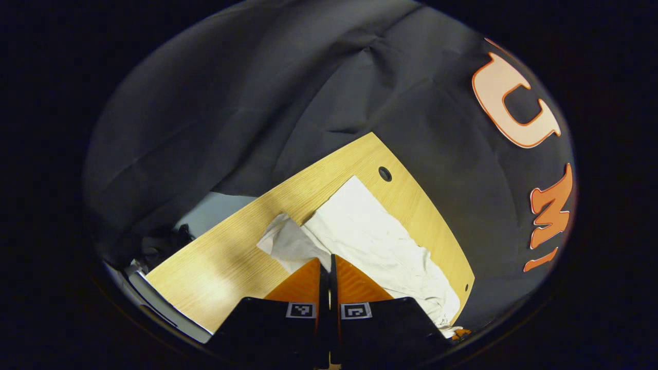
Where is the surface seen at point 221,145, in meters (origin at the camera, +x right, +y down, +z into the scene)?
(-0.357, -0.162, 0.448)

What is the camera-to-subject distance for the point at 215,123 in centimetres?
34.1

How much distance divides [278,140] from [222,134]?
0.666 feet

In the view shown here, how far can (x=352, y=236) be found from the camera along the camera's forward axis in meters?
0.311

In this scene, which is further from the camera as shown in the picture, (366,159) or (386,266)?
(366,159)

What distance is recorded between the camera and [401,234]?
39.0cm

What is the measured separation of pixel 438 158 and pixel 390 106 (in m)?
0.269

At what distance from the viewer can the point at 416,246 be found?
1.289ft

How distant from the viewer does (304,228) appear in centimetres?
26.9

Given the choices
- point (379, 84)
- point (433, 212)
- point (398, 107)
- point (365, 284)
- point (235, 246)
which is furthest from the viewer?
point (433, 212)

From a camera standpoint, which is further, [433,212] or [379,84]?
[433,212]

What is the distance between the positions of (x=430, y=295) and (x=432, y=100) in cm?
68.7

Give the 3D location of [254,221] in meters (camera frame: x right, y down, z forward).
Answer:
(-0.119, 0.060, 0.242)

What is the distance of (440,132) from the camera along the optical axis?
43.0cm

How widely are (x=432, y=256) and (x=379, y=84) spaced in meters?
0.630

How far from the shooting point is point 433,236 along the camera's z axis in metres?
0.478

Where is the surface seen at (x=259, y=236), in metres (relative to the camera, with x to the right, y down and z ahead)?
(-0.109, 0.086, 0.234)

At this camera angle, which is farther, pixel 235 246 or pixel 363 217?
pixel 363 217

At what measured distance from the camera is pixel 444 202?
56.6cm

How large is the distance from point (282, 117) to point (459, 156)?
0.617 metres

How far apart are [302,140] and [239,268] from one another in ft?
1.512

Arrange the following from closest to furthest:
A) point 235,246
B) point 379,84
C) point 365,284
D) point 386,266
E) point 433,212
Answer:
point 365,284, point 235,246, point 386,266, point 379,84, point 433,212

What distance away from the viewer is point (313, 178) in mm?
346
